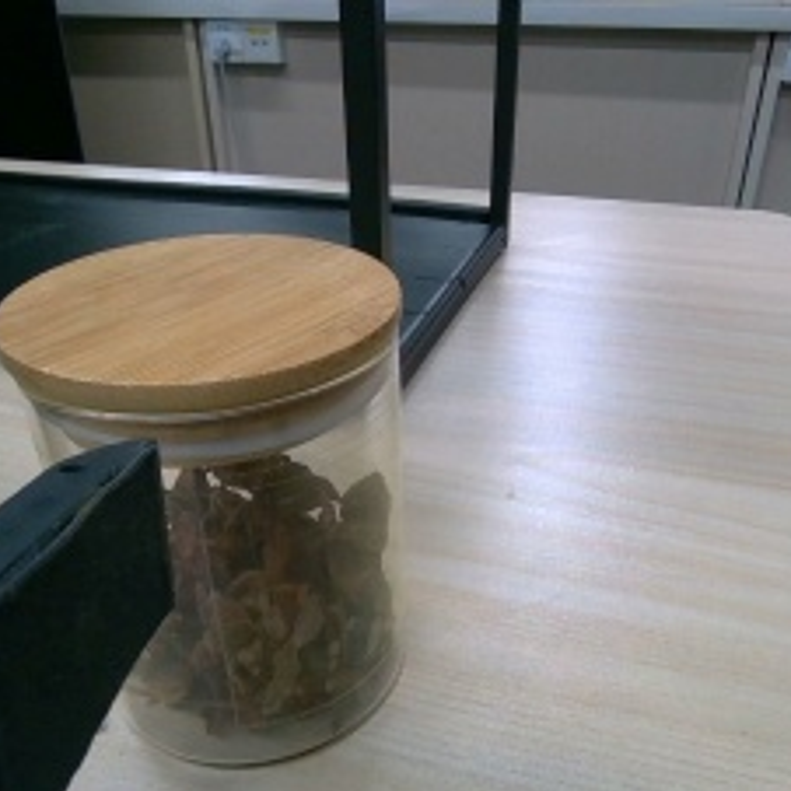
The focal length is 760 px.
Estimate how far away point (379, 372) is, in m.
0.12
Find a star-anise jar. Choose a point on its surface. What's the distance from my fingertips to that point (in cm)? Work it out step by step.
Where the fingertips would meet: pixel (489, 479), depth ~ 11.2 cm
Star-anise jar: pixel (204, 344), depth ~ 11.4 cm
Forward = object depth - fingertip depth = 11.4 - 11.2 = 0.2 cm
Right of the fingertips ~ -4.2 cm
Down from the fingertips ~ -2.0 cm
Distance = sqrt(forward**2 + right**2 + down**2) = sqrt(0.2**2 + (-4.2)**2 + (-2.0)**2) = 4.7 cm
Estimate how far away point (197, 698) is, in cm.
13.6
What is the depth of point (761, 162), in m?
1.50
